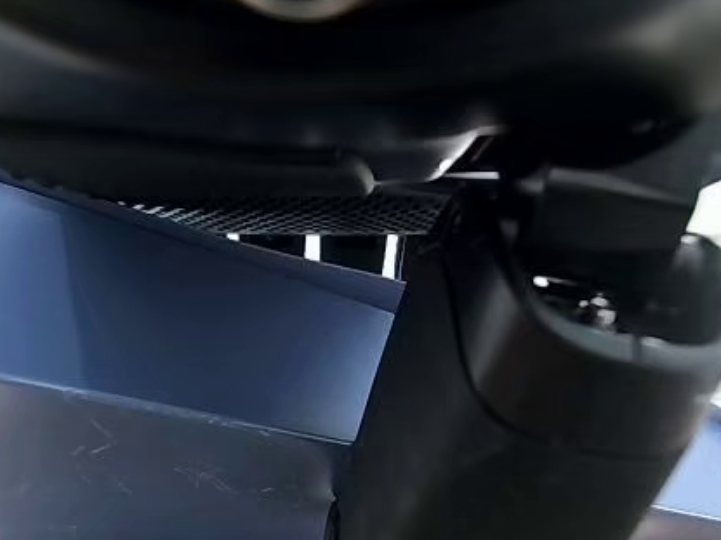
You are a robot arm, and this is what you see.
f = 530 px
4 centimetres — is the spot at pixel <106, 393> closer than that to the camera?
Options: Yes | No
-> No
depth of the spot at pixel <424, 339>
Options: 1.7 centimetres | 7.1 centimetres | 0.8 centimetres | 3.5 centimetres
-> 7.1 centimetres
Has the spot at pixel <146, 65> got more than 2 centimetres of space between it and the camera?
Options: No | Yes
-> Yes
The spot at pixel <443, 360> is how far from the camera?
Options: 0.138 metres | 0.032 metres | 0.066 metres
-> 0.066 metres
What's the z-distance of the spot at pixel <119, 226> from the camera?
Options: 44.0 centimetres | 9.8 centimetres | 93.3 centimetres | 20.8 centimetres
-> 9.8 centimetres
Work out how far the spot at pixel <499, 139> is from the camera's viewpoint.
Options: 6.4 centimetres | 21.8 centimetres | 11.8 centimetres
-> 6.4 centimetres
